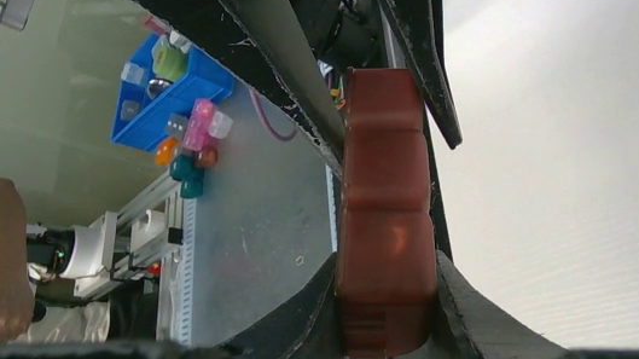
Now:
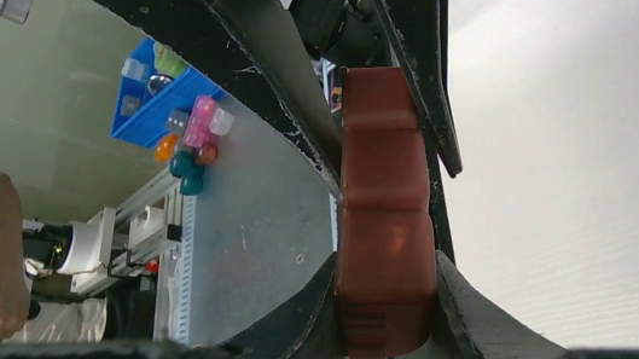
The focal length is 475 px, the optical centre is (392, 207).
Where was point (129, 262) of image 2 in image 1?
[131, 266]
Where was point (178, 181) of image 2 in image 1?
[178, 185]
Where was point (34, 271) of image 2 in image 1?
[37, 276]
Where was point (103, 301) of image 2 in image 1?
[106, 305]
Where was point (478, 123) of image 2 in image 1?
[475, 123]
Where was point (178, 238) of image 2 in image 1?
[179, 241]
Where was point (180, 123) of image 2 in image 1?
[180, 127]
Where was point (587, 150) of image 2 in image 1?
[583, 149]
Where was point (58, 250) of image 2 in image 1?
[61, 255]
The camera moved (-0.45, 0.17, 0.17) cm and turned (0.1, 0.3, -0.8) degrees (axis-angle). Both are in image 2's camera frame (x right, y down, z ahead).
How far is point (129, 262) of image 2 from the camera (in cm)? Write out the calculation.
Match in image 1: (131, 266)
Lens distortion: small
Corrected for the turn = (131, 266) rotated by (-0.1, -0.3, 0.8) degrees = (127, 263)
Shift in x = 127 - 129 = -2 px, too small to triangulate
Depth ≈ 90.3 cm
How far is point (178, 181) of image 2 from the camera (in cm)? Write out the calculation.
Match in image 1: (178, 185)
Lens distortion: small
Corrected for the turn = (178, 185) rotated by (-0.1, -0.3, 0.8) degrees = (175, 183)
Shift in x = 175 - 178 = -3 px, too small to triangulate
Depth ≈ 85.7 cm
